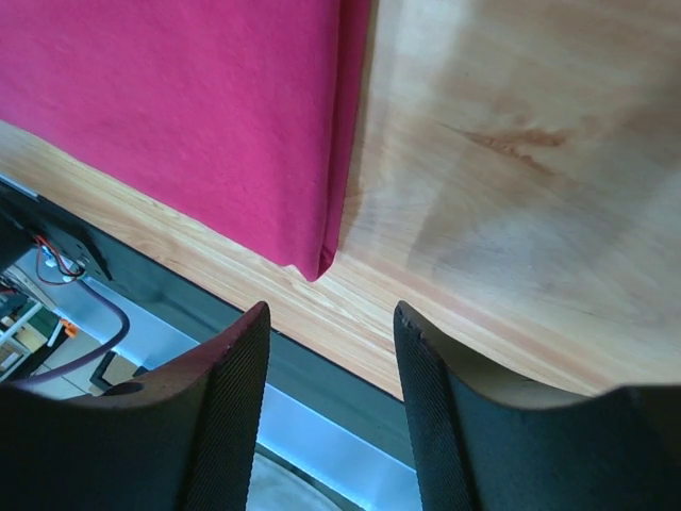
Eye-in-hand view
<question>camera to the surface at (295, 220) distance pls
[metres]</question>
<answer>About 0.152 metres.</answer>
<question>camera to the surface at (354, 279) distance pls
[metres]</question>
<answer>About 0.183 metres.</answer>
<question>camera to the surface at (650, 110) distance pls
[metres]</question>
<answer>About 0.081 metres.</answer>
